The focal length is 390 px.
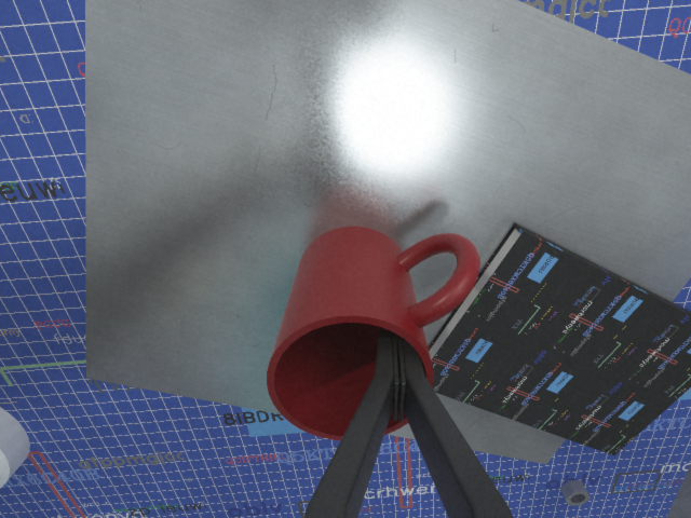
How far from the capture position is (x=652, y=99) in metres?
0.181

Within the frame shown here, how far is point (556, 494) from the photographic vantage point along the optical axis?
32.8 centimetres

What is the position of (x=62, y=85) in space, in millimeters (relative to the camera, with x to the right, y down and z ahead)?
(-131, -81, 195)

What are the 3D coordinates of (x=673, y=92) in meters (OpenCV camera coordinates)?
(0.164, -0.083, 0.179)

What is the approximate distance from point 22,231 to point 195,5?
0.156 meters

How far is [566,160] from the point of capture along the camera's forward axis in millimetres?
197

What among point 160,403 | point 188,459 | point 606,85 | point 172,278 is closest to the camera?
point 606,85

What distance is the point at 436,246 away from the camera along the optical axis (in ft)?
0.619

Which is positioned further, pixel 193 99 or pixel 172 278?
pixel 172 278

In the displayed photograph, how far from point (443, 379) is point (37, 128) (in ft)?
0.857

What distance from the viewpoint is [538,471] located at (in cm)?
31.4

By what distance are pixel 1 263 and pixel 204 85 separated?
0.529ft

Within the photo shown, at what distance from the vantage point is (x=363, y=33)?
17.6cm

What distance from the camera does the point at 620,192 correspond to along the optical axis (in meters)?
0.203

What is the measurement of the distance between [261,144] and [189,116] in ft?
0.117

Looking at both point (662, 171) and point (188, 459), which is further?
point (188, 459)

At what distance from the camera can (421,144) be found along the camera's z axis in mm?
197

